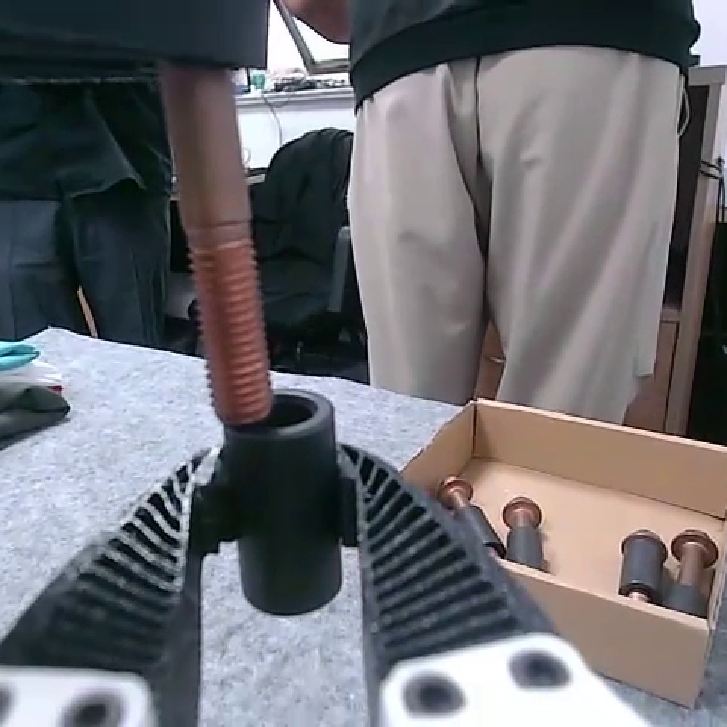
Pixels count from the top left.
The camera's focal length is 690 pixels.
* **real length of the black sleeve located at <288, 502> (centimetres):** 4.2
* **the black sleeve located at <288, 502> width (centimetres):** 2.4
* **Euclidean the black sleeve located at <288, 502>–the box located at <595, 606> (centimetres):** 20.2
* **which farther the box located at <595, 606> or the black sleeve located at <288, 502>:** box
